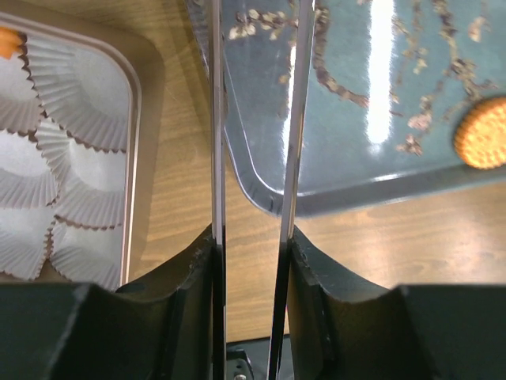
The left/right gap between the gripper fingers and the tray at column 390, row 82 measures 89 millimetres to the right.
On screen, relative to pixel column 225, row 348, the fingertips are higher.
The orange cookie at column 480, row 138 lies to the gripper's right.
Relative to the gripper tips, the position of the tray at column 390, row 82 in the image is higher.
